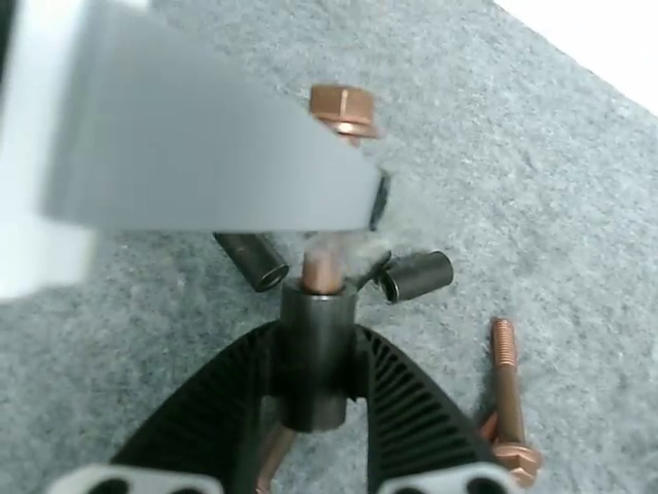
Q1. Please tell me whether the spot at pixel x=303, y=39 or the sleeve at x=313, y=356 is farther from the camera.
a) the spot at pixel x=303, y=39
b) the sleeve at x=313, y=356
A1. a

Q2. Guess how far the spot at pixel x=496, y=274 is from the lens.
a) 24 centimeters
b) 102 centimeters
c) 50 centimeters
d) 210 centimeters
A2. a

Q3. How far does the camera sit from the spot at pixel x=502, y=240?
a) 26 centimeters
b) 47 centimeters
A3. a

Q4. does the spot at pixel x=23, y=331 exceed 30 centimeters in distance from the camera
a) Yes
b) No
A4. b

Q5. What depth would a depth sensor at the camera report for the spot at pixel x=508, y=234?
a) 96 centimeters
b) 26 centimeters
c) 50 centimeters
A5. b

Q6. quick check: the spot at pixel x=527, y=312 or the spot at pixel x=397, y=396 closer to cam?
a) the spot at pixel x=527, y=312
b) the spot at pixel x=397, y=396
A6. b

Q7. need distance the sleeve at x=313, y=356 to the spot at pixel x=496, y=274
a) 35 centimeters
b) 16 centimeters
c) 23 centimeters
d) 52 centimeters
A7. b

